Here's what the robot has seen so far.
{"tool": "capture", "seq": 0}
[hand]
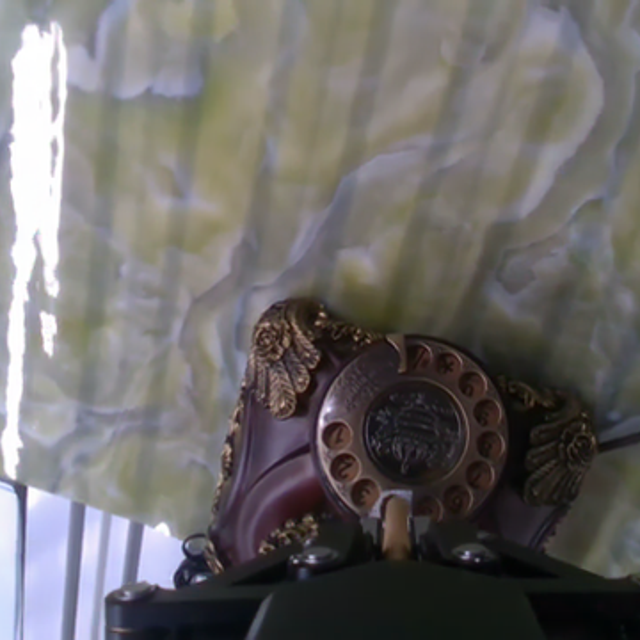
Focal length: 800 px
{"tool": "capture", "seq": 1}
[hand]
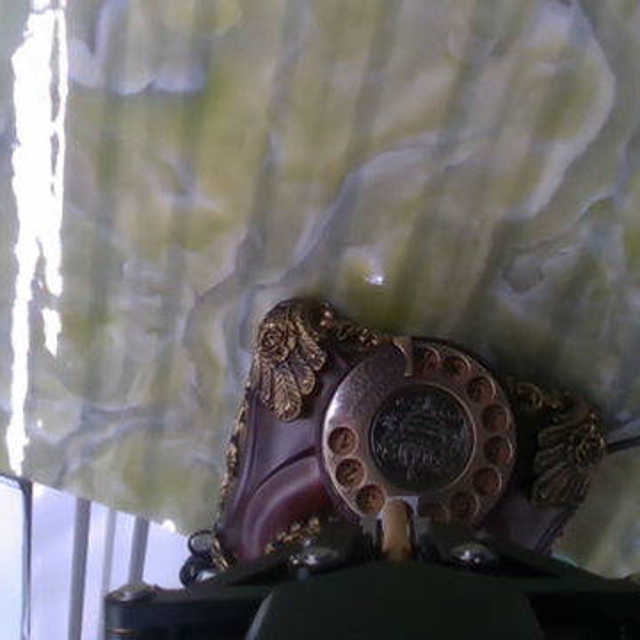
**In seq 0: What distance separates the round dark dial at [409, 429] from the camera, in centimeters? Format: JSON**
{"answer_cm": 34.4}

